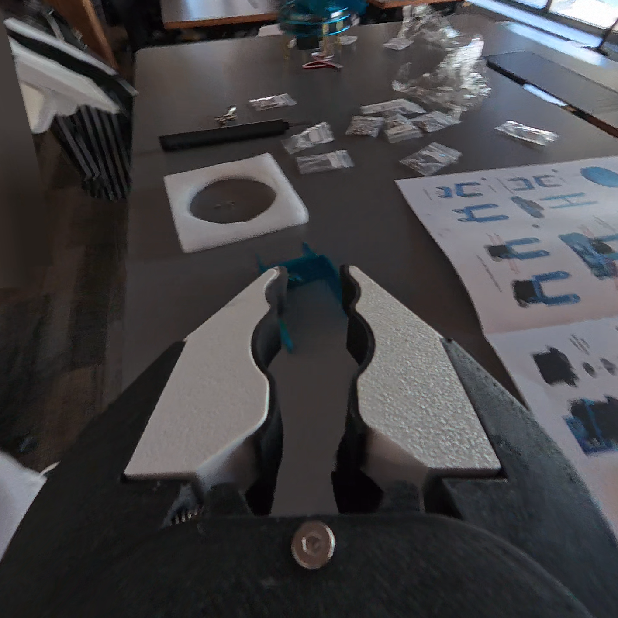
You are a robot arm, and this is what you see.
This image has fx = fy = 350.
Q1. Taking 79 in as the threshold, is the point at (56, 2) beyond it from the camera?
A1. Yes.

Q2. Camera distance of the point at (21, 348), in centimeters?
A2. 157.5 cm.

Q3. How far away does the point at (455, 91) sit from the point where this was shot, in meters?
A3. 0.506 m.

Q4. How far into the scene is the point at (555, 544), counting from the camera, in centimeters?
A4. 5.4 cm.

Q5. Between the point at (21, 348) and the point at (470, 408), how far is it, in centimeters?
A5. 198.0 cm.

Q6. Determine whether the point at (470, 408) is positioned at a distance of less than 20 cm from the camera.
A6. Yes.

